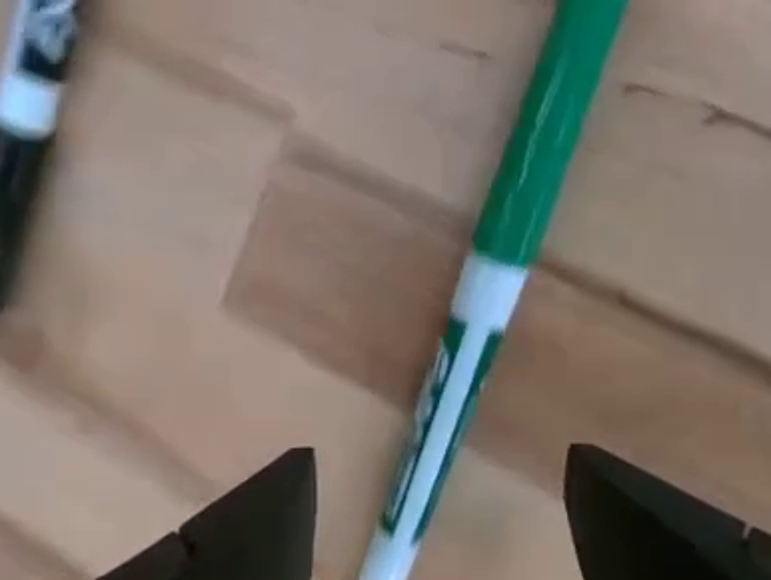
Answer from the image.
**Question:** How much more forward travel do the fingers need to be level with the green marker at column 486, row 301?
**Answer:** 1.4 centimeters ahead.

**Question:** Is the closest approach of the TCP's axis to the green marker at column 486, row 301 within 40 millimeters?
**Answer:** Yep

